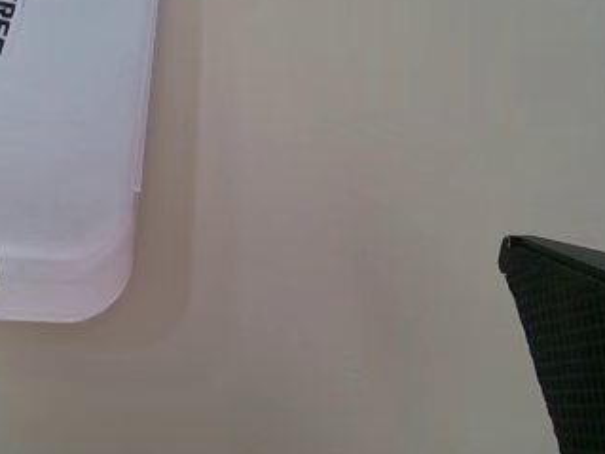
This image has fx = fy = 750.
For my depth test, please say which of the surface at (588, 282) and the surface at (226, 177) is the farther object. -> The surface at (226, 177)
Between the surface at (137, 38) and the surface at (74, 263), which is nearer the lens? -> The surface at (74, 263)
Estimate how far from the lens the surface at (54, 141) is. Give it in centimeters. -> Approximately 16.1 centimetres
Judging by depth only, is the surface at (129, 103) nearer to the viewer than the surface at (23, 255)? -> No
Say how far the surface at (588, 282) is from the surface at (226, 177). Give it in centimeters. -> Approximately 13.5 centimetres
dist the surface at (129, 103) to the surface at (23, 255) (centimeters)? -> Approximately 4.9 centimetres
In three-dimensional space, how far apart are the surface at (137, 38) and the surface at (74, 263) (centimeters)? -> Approximately 6.9 centimetres
